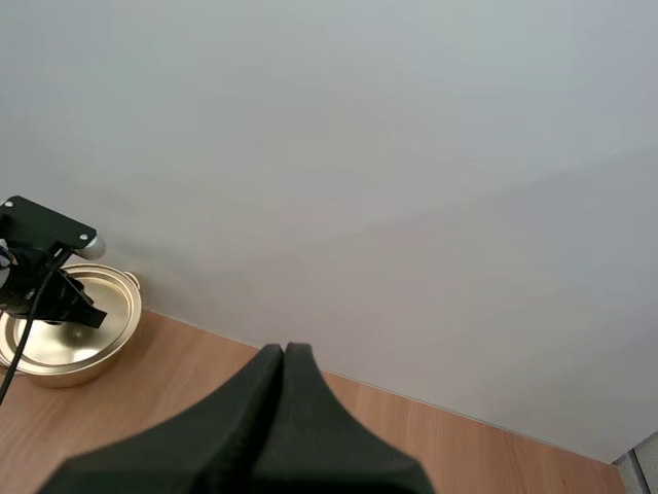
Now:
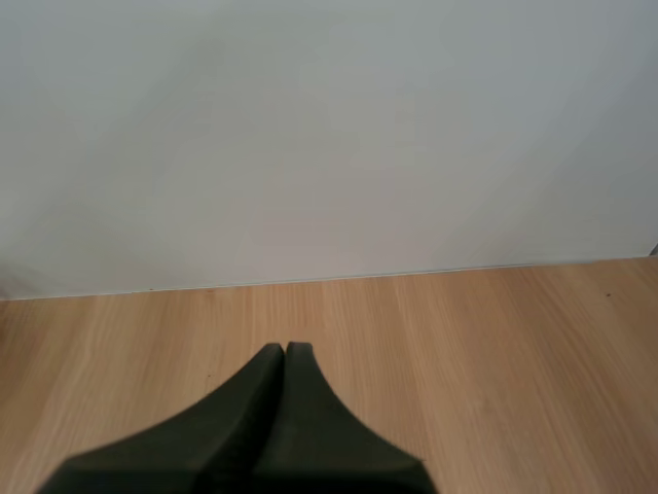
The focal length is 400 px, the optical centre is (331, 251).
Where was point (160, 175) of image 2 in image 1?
[289, 287]
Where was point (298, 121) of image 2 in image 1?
[387, 293]
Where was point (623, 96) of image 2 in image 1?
[603, 356]
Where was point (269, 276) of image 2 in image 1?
[325, 365]
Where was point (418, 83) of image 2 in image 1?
[470, 302]
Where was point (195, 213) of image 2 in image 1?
[298, 313]
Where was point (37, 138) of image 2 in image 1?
[230, 244]
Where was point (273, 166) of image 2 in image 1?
[361, 309]
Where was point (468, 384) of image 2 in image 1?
out of view
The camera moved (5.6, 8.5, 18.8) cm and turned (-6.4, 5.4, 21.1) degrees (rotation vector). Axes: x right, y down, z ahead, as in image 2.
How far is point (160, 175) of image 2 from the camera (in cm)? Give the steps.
In image 1: (289, 287)
Lens distortion: small
Corrected for the turn = (289, 287) rotated by (6.4, -5.4, -21.1) degrees = (259, 263)
Parallax in x = 259 - 160 = 99 px
Pixels from centre = 259 - 331 = -72 px
Depth = (focal length · move right - pixels from centre · move ahead) / parallax = (400 · 5.6 - (-72) · 18.8) / 99 = (2240 - (-1353.6)) / 99 = 3593.6 / 99 = 36.3 cm
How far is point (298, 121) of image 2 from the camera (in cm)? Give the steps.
In image 1: (387, 293)
Lens distortion: small
Corrected for the turn = (387, 293) rotated by (6.4, -5.4, -21.1) degrees = (353, 233)
Parallax in y = 233 - 121 = 112 px
Pixels from centre = 233 - 251 = -18 px
Depth = (focal length · move down - pixels from centre · move ahead) / parallax = (400 · 8.5 - (-18) · 18.8) / 112 = (3400 - (-338.4)) / 112 = 3738.4 / 112 = 33.4 cm
